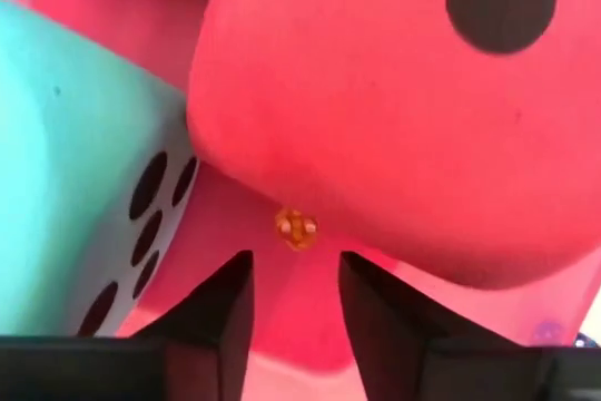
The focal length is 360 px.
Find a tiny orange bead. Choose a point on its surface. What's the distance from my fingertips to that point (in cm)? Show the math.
Where the fingertips would meet: at (293, 267), depth ~ 11.0 cm
Tiny orange bead: at (295, 227), depth ~ 12.8 cm
Ahead = object depth - fingertip depth = 12.8 - 11.0 = 1.8 cm
Right of the fingertips ~ 0.2 cm
Down from the fingertips ~ -1.1 cm
Straight-line distance = sqrt(ahead**2 + right**2 + down**2) = sqrt(1.8**2 + 0.2**2 + (-1.1)**2) = 2.1 cm
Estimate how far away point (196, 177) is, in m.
0.128
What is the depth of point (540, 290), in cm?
13.5
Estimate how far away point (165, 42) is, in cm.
12.3
